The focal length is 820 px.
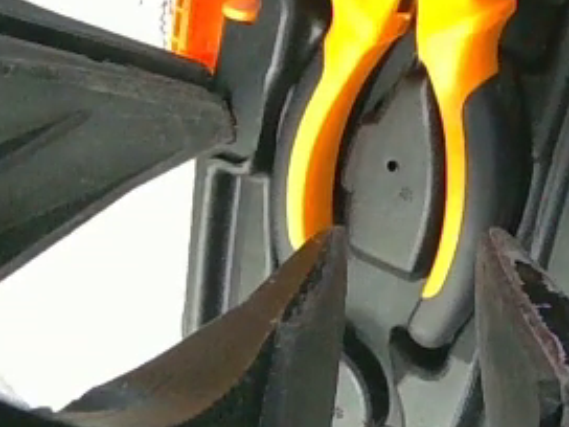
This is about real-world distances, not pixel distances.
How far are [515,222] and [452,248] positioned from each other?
1.6 centimetres

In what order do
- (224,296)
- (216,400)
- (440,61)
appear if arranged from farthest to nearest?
(224,296) > (440,61) > (216,400)

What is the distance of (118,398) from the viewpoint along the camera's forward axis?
78 mm

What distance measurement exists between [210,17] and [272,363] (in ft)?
0.519

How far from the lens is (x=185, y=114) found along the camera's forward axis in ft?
0.648

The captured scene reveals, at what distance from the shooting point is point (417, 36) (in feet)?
0.553

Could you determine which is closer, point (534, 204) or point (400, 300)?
point (534, 204)

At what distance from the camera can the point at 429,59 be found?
0.550 feet

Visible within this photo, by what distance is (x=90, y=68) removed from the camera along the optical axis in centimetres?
18.3

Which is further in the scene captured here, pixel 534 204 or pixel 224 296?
pixel 224 296

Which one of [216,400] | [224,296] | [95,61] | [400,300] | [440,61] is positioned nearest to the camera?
[216,400]

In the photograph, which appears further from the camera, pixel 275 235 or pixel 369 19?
pixel 275 235

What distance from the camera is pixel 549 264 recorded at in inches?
7.59

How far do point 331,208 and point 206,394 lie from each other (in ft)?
0.428

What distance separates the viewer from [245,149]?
206 millimetres

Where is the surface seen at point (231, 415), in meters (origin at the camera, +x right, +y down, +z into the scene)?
(-0.004, 0.017, 0.071)

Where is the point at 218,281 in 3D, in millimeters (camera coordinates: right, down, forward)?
(-18, 19, 239)

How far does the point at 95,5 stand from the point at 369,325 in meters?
0.134

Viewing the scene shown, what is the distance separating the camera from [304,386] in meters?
0.097

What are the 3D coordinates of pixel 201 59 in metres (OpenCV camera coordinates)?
(-0.023, -0.044, 0.236)

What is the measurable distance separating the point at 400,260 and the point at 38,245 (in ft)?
0.276

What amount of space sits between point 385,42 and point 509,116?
0.104 feet

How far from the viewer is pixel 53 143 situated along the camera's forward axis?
18.9 centimetres
